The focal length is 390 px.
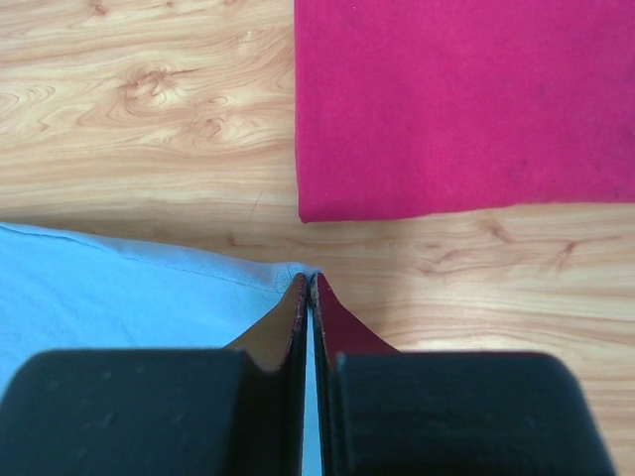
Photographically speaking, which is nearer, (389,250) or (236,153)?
(389,250)

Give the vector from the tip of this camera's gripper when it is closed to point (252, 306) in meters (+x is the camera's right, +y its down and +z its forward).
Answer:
(-0.035, 0.022, 0.082)

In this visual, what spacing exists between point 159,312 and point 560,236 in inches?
9.87

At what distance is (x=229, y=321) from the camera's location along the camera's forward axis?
0.787 feet

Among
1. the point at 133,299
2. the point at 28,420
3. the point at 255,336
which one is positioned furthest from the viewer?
the point at 133,299

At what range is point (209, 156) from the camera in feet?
0.83

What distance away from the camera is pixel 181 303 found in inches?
9.78

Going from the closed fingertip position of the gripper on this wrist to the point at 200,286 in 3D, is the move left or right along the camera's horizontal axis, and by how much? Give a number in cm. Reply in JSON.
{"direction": "left", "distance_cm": 6.9}

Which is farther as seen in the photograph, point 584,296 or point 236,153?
point 236,153

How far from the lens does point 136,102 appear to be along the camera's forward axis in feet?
0.87

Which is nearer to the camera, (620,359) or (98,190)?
(620,359)

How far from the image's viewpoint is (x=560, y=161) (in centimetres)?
19.7

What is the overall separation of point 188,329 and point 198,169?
107 millimetres

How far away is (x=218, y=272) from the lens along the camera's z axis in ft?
0.77

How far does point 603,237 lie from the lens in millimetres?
210

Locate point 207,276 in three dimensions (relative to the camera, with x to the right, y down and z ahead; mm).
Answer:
(-65, 25, 236)

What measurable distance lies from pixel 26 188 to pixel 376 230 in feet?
0.84

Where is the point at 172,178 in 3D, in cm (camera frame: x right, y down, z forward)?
(-9.5, -3.9, 25.9)

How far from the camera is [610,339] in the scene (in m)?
0.21

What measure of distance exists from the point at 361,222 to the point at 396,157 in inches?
1.74

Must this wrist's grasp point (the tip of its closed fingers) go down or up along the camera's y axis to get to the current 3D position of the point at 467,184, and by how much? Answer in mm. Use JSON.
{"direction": "up", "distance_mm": 48}

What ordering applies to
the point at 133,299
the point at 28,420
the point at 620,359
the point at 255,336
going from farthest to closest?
the point at 133,299
the point at 620,359
the point at 255,336
the point at 28,420

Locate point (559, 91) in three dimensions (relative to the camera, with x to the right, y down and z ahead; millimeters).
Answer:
(130, -76, 200)

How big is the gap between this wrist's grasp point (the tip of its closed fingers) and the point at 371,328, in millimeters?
96

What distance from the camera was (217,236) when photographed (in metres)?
0.25

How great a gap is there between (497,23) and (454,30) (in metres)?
0.02

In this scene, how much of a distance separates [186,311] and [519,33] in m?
0.26
